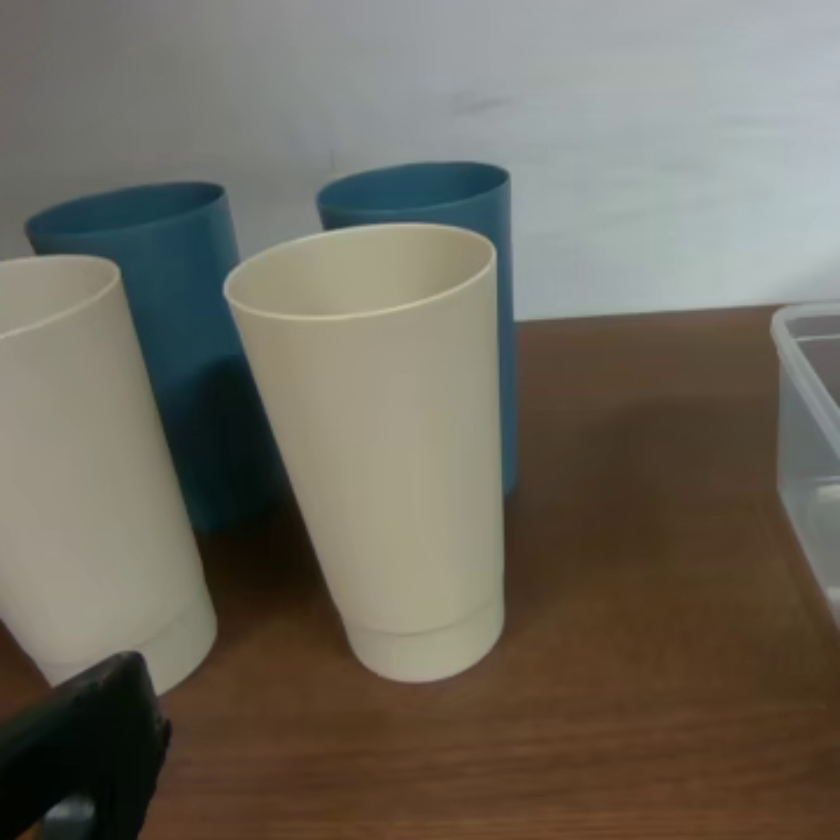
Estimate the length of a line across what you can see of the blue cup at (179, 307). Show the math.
Real size ≈ 17.2 cm
Edges: (113, 192), (282, 485)
Size in pixels = √((282 − 113)² + (485 − 192)²) = 338 px
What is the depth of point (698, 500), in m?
0.400
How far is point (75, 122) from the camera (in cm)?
55.5
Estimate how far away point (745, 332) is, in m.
0.577
